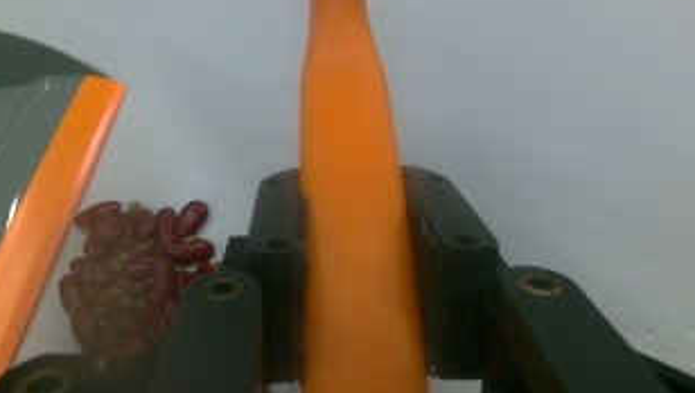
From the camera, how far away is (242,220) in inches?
6.79

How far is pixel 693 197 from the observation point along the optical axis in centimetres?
19.3

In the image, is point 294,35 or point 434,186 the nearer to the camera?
point 434,186

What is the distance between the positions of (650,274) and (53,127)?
226 millimetres

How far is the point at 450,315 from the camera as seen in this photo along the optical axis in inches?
3.09

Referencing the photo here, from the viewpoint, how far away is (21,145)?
0.18 meters

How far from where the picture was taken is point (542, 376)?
0.190ft

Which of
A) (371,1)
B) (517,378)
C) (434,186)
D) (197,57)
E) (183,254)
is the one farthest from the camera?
(371,1)

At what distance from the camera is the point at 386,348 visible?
0.08m

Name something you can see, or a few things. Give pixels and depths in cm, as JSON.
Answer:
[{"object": "orange brush handle", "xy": [348, 204], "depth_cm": 9.3}]

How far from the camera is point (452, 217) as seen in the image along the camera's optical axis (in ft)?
0.28

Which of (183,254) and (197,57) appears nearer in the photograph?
(183,254)

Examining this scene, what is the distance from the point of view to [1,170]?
0.572 feet

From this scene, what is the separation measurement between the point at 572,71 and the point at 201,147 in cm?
16.6

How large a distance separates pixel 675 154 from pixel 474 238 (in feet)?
0.55

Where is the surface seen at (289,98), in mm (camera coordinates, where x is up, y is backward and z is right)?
(42, -206, -25)

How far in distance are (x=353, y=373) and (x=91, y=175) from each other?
146 millimetres

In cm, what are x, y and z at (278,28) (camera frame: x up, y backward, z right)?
(8.1, -23.1, -3.3)
